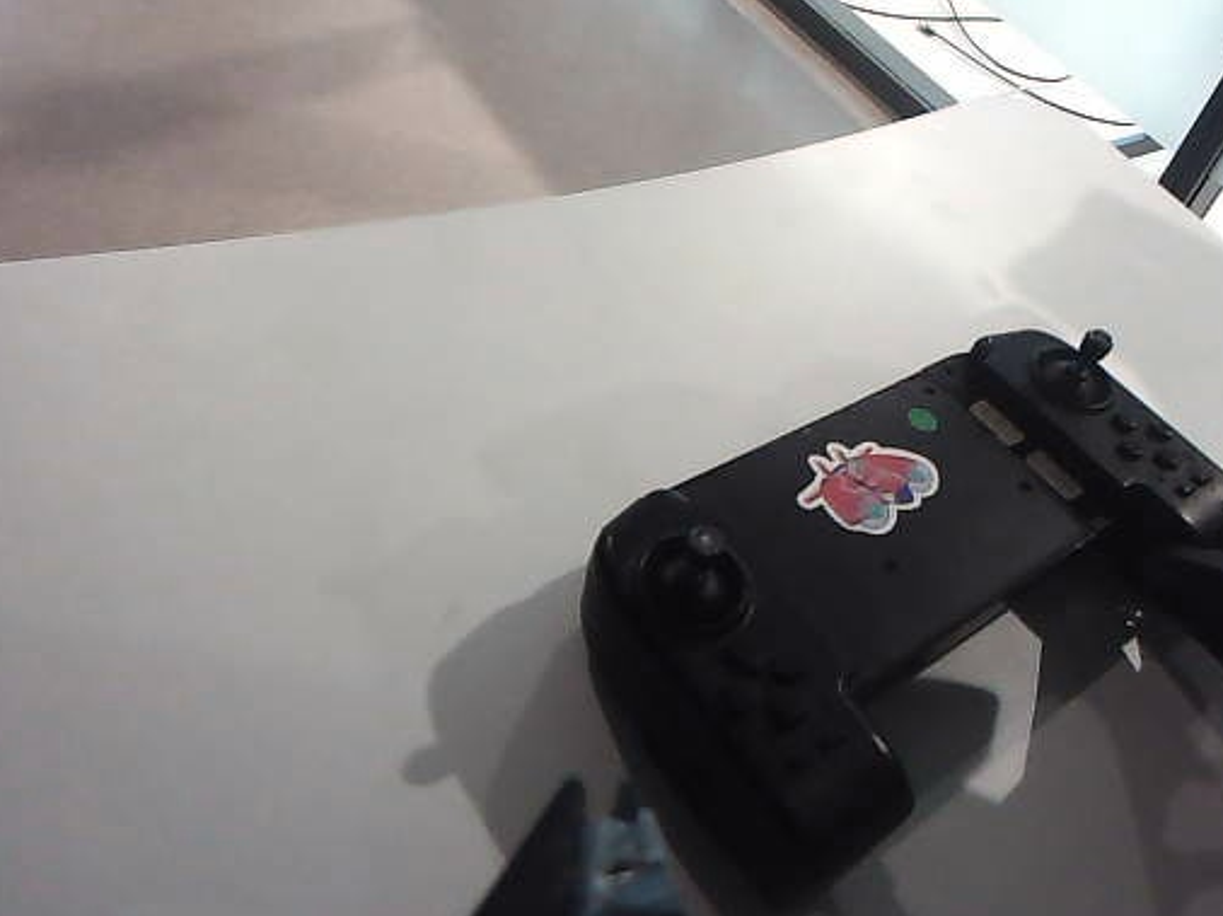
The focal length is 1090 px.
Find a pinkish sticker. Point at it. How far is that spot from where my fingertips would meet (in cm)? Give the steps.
Where the fingertips would meet: at (592, 824), depth ≈ 9.5 cm
Pinkish sticker: at (864, 484), depth ≈ 34.0 cm
Forward = object depth - fingertip depth = 34.0 - 9.5 = 24.5 cm
Right of the fingertips ≈ 6.0 cm
Down from the fingertips ≈ -0.7 cm
Straight-line distance = √(forward² + right² + down²) = √(24.5² + 6.0² + (-0.7)²) = 25.2 cm
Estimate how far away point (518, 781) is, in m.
0.28
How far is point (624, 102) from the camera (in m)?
1.79
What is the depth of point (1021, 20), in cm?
172.2
